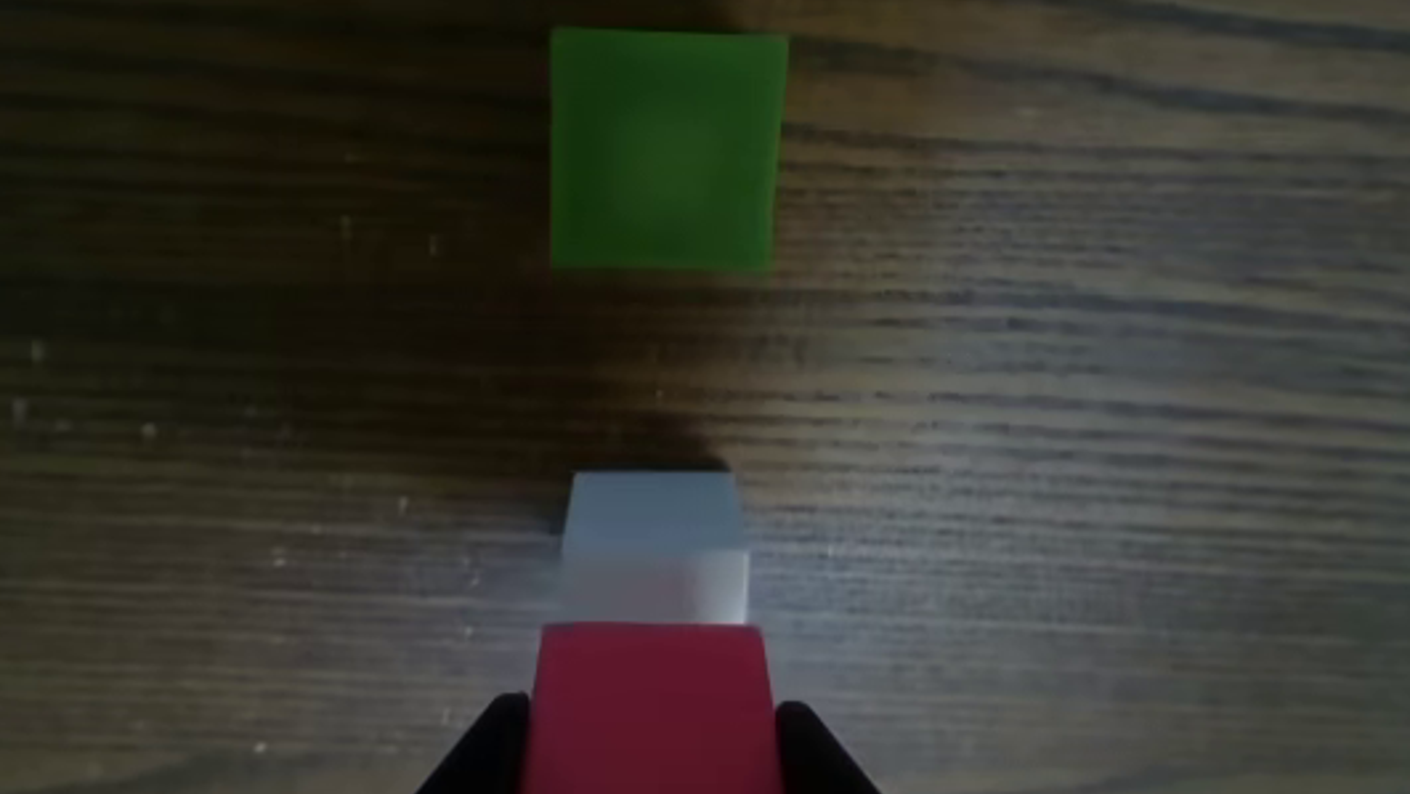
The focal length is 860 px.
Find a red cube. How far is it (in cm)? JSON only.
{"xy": [649, 787], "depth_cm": 7.9}
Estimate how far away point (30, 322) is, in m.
0.13
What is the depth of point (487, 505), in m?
0.14
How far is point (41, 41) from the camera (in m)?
0.12
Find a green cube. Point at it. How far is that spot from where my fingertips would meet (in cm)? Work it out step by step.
Where the fingertips would meet: pixel (641, 756), depth ≈ 9.6 cm
Green cube: pixel (667, 150), depth ≈ 9.7 cm
Ahead = object depth - fingertip depth = 9.7 - 9.6 = 0.1 cm
Right of the fingertips ≈ 0.3 cm
Down from the fingertips ≈ -6.8 cm
Straight-line distance = √(ahead² + right² + down²) = √(0.1² + 0.3² + (-6.8)²) = 6.8 cm
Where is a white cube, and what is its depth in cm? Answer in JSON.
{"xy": [659, 551], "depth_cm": 11.1}
